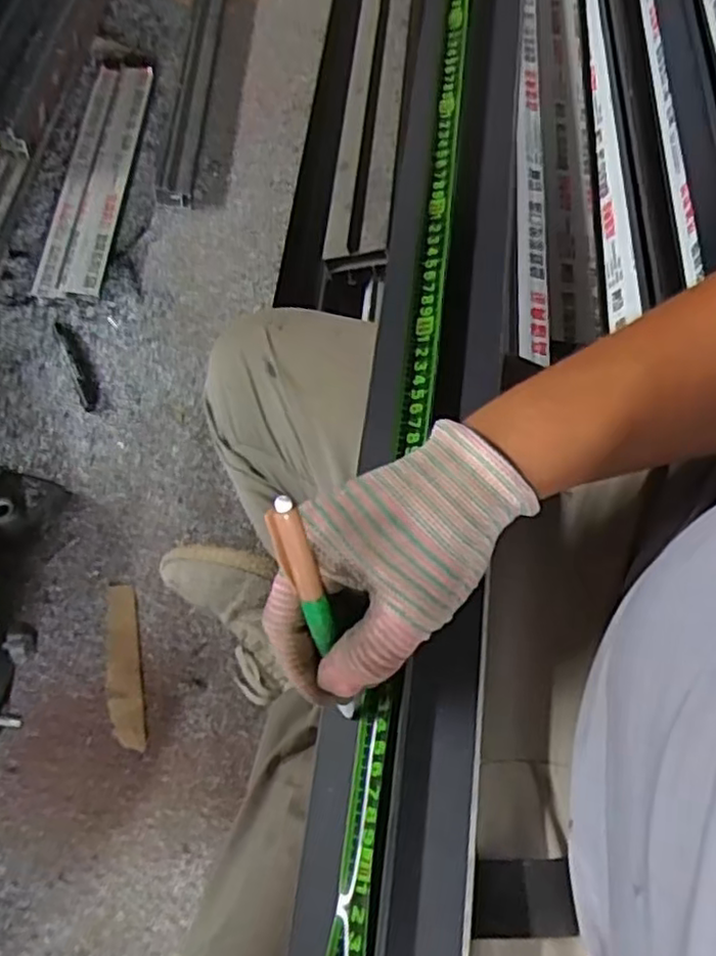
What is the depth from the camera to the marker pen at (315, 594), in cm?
31.0
